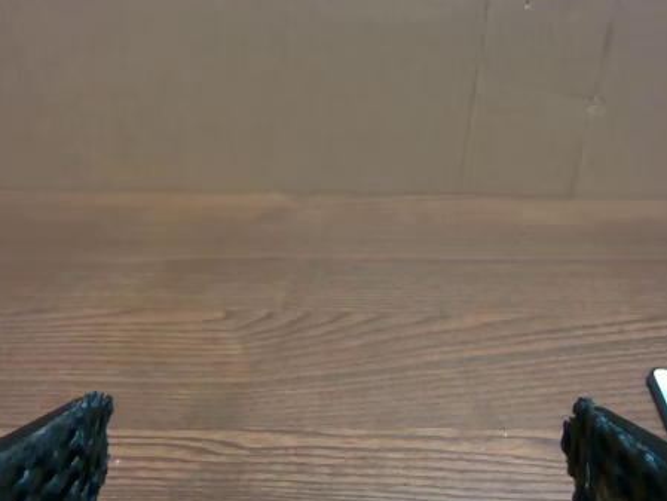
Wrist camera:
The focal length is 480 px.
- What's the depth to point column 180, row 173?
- 61.5 cm
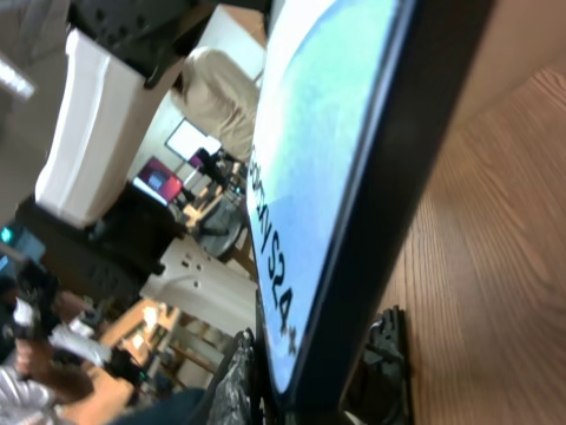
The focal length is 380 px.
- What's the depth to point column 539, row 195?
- 54.4 cm
